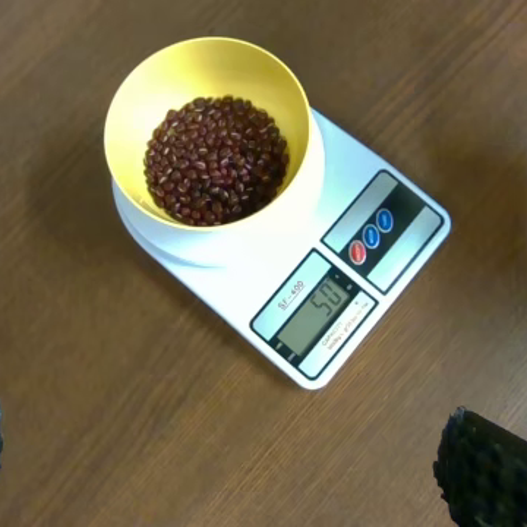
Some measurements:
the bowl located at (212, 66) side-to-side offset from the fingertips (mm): left: 9
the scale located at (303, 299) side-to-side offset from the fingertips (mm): right: 50
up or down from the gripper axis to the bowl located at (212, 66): up
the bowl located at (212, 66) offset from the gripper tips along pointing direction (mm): 252
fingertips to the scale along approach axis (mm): 197
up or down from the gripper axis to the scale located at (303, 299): down
